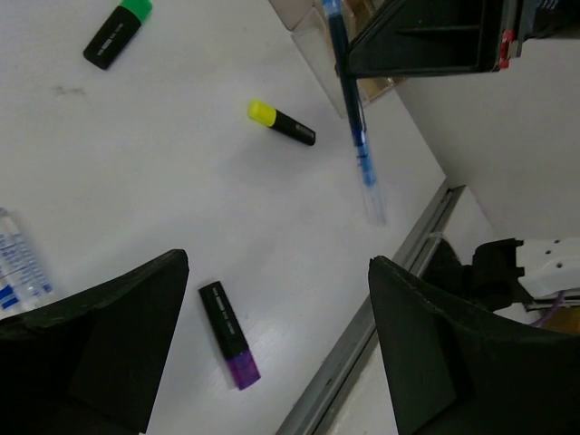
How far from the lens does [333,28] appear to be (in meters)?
0.191

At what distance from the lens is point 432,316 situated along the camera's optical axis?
82mm

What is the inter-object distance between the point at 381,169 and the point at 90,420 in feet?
1.880

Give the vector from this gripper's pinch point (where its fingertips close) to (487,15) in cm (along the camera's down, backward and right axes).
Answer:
(-12.9, -4.3, 11.4)

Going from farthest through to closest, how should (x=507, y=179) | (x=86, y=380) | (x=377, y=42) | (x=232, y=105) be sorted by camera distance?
(x=507, y=179) → (x=232, y=105) → (x=377, y=42) → (x=86, y=380)

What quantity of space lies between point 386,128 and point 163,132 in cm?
42.1

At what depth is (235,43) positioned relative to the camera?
0.472 metres

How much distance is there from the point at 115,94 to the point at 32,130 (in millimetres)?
85

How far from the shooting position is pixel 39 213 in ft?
0.933

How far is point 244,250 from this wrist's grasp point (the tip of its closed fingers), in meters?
0.249

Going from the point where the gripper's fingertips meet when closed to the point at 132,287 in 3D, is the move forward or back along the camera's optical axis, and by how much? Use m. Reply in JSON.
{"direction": "back", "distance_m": 0.049}

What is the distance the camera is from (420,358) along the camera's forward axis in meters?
0.089

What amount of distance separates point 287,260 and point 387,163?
0.297 meters

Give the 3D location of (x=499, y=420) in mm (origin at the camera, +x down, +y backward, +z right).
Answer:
(34, -61, 36)

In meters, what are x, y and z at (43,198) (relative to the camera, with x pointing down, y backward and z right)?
(-0.018, -0.289, -0.202)

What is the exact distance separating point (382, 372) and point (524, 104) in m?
0.534

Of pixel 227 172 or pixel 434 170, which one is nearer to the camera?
pixel 227 172

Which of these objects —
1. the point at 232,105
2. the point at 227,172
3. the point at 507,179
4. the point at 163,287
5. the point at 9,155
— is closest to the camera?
the point at 163,287

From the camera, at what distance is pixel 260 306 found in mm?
387

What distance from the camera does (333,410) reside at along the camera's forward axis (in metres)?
0.408

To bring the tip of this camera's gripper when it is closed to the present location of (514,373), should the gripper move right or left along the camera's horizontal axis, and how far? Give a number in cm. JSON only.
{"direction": "right", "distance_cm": 4.0}

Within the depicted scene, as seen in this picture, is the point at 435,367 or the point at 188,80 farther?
the point at 188,80

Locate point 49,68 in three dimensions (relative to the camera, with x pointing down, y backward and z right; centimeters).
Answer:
(-13.8, -31.9, -21.8)

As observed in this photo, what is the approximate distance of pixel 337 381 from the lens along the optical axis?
1.399 feet

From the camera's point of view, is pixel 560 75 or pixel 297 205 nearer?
pixel 297 205

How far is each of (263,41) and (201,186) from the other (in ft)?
0.850

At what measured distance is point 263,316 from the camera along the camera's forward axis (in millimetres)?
386
